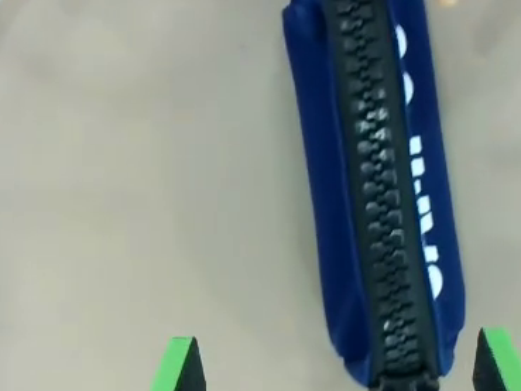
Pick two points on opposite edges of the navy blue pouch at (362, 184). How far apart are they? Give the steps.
Physical size ≈ 7.4 cm
Edges: (311, 192), (447, 173)
Size in the image = √((447 − 311)² + (192 − 173)²) = 137 px
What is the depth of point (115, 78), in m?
0.30
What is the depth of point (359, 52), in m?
0.19
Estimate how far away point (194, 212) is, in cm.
30.7
